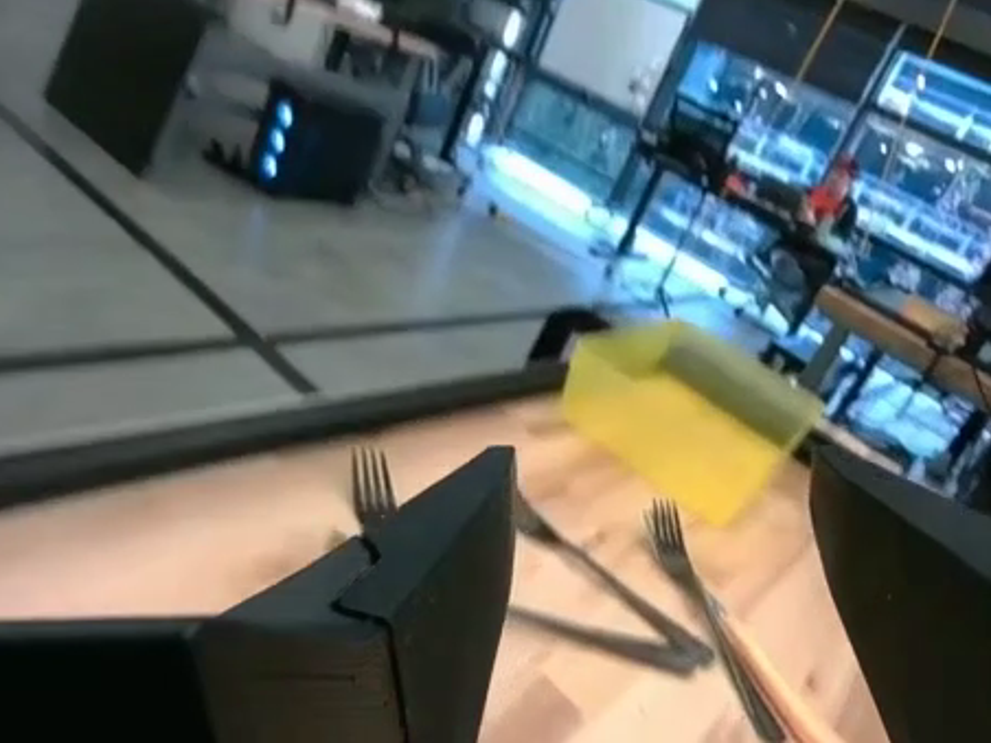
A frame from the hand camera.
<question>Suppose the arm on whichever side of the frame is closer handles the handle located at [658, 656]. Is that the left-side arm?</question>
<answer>no</answer>
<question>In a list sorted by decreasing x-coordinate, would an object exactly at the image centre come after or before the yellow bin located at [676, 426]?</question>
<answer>after</answer>
